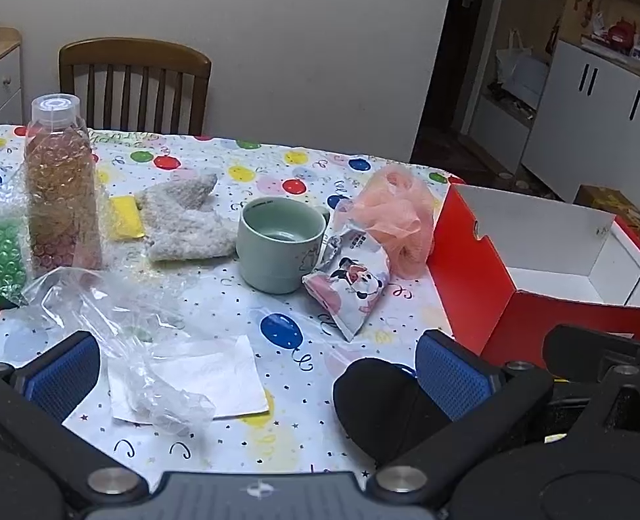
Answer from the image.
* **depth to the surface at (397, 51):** 1392 mm
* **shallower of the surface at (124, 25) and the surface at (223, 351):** the surface at (223, 351)
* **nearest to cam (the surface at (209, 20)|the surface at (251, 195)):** the surface at (251, 195)
